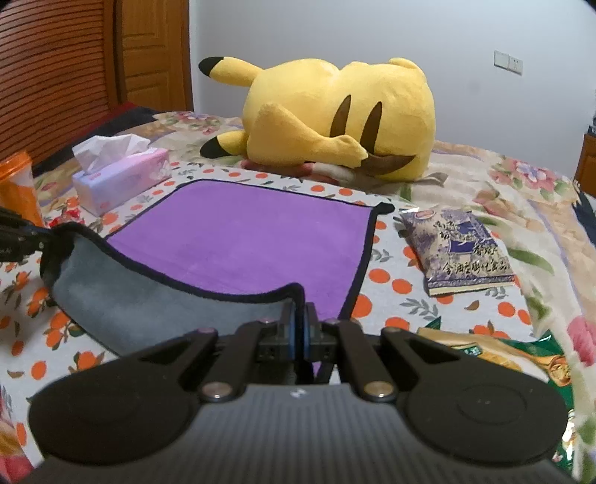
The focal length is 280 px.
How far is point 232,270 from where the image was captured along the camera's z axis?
25.3cm

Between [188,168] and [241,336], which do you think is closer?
[241,336]

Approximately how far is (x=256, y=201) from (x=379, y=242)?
6.68 inches

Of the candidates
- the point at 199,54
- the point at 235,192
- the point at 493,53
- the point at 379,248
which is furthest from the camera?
the point at 199,54

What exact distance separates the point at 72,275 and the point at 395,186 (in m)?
0.50

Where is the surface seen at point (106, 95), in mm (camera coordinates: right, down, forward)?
(-687, -533, 692)

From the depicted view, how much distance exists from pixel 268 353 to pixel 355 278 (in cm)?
17.4

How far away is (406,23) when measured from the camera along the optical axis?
1.01m

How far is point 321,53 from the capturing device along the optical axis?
1289mm

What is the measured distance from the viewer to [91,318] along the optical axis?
0.552 feet

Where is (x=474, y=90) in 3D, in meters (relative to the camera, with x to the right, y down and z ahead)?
(0.927, -0.816, 1.069)

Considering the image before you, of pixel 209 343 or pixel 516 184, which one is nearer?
pixel 209 343

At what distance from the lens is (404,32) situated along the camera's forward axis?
104.9cm

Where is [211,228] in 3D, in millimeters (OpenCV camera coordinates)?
(-103, -20, 310)

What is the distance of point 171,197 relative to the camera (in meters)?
0.38

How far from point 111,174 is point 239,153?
1.107ft

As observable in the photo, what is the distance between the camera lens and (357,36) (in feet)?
3.80

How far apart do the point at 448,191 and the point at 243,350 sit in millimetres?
514

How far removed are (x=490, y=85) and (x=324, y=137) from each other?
51.62 inches

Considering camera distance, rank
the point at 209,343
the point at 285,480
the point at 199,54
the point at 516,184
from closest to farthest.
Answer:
the point at 285,480, the point at 209,343, the point at 516,184, the point at 199,54

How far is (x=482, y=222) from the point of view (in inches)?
14.84

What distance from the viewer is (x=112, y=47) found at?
608mm

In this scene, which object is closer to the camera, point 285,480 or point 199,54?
point 285,480
